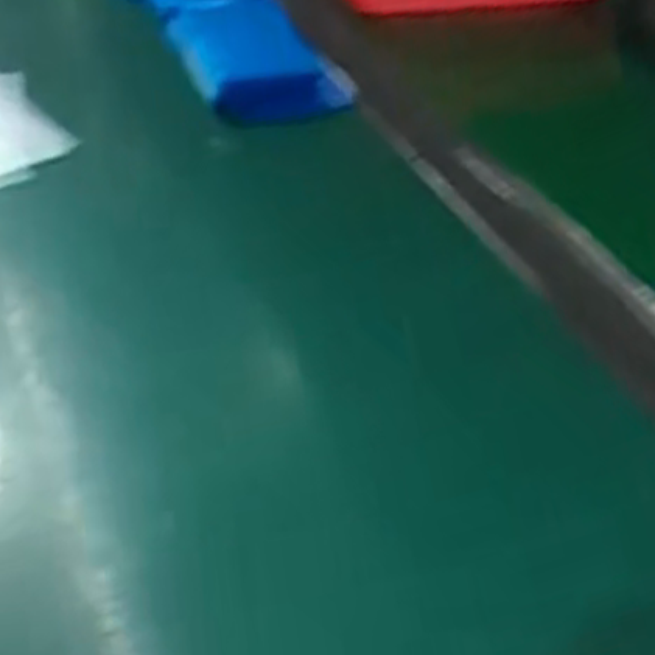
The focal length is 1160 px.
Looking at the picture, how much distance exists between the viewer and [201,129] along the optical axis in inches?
24.50

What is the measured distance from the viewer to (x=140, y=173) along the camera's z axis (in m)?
0.618

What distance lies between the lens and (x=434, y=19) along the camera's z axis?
31.06 inches

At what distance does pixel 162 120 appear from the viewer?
2.151 ft

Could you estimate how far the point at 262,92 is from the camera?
2.118 feet

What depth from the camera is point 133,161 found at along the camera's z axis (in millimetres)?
620

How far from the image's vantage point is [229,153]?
0.610 meters
